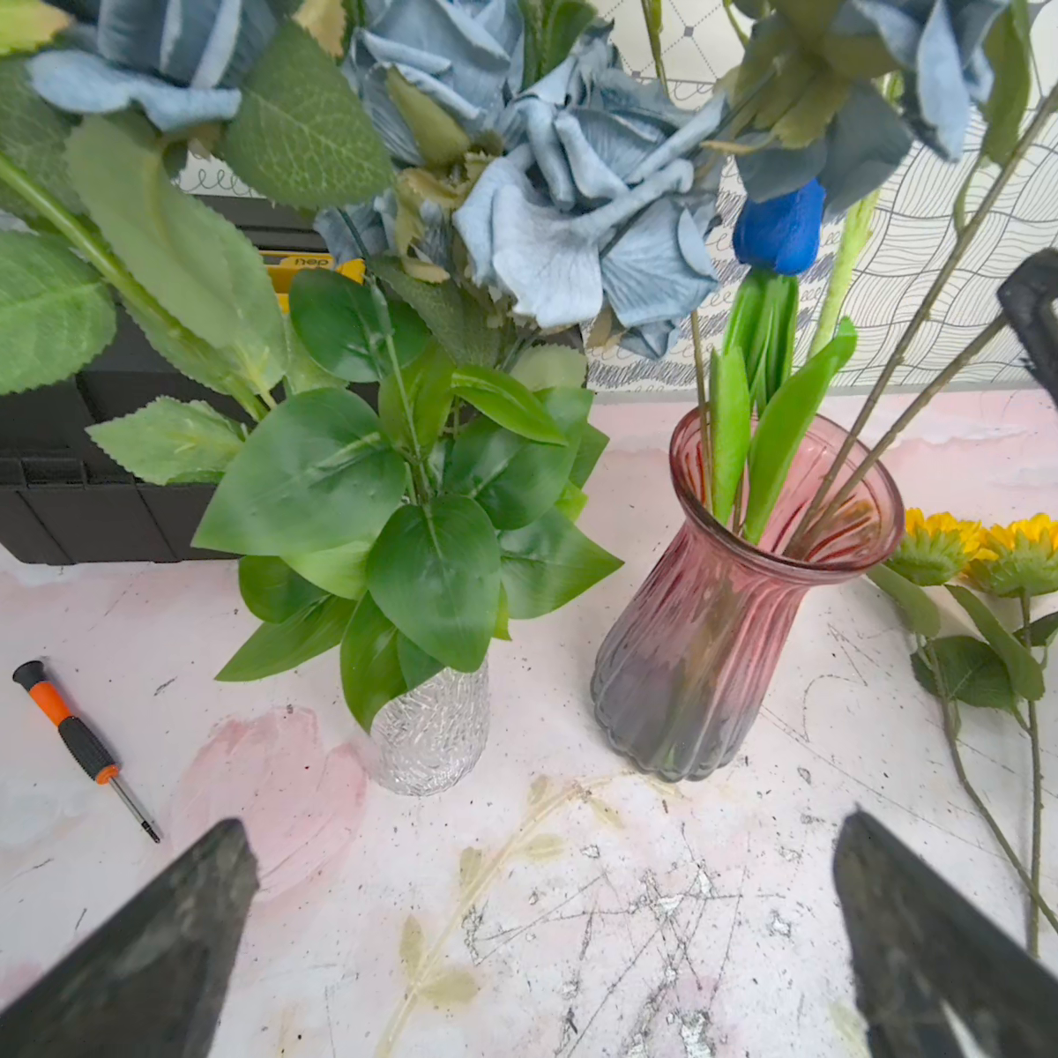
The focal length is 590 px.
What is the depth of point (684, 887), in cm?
34.4
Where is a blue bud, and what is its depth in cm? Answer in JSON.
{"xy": [776, 236], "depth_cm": 22.5}
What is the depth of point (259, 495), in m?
0.166
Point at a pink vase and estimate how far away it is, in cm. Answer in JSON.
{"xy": [688, 655], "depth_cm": 29.8}
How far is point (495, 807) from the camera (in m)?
0.360
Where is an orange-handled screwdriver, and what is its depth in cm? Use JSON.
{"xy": [82, 743], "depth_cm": 34.8}
